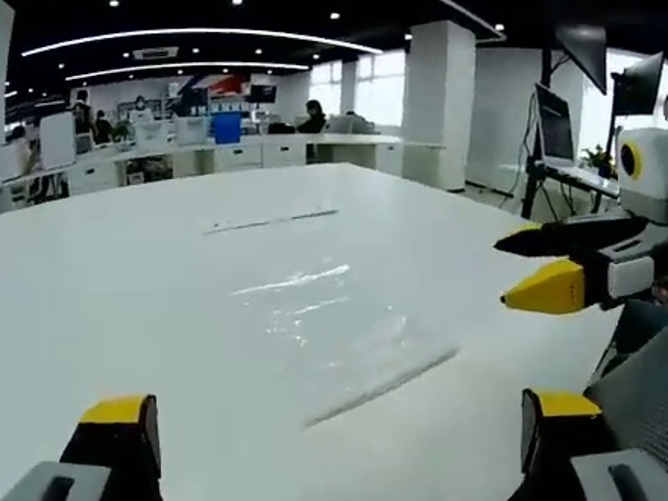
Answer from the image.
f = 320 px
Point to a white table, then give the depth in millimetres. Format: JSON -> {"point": [69, 324], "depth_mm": 277}
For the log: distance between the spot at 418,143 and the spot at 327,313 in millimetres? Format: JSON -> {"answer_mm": 3752}
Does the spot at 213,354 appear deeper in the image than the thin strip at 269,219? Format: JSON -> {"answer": false}
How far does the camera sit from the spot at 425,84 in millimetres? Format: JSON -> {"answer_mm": 4058}
